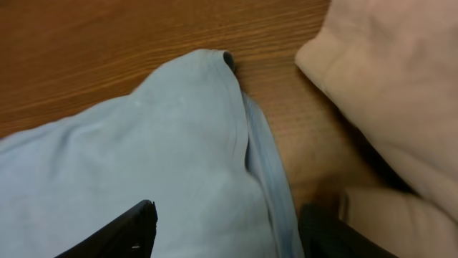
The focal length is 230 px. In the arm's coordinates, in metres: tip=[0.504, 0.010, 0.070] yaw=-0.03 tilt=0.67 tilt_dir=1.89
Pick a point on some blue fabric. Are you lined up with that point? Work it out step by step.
Blue fabric: pixel (153, 146)
Going straight down, the gripper lands at: (254, 196)
Error right in the picture ≈ -0.086 m
Error up in the picture ≈ 0.038 m
Picture right, in the arm's axes = (cos(yaw), sin(yaw)) = (cos(-0.03), sin(-0.03)) = (1.000, -0.030)
Picture up, in the arm's axes = (-sin(yaw), cos(yaw)) = (0.030, 1.000)
Move = error right · picture right + error up · picture up = -0.086 · (1.000, -0.030) + 0.038 · (0.030, 1.000) = (-0.085, 0.041) m
Target = tip + move = (0.504, 0.010) + (-0.085, 0.041) = (0.419, 0.051) m
Length of the move = √((-0.085)² + 0.041²) = 0.094 m
Lined up (within 0.02 m)? 0.094 ≥ 0.02, so no
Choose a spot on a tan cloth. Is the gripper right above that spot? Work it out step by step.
Tan cloth: pixel (379, 58)
Going straight down, the gripper lands at: (254, 196)
Error right in the picture ≈ 0.078 m
Error up in the picture ≈ 0.080 m
Picture right, in the arm's axes = (cos(yaw), sin(yaw)) = (cos(-0.03), sin(-0.03)) = (1.000, -0.030)
Picture up, in the arm's axes = (-sin(yaw), cos(yaw)) = (0.030, 1.000)
Move = error right · picture right + error up · picture up = 0.078 · (1.000, -0.030) + 0.080 · (0.030, 1.000) = (0.080, 0.078) m
Target = tip + move = (0.504, 0.010) + (0.080, 0.078) = (0.584, 0.088) m
Length of the move = √(0.080² + 0.078²) = 0.112 m
Lined up (within 0.02 m)? 0.112 ≥ 0.02, so no
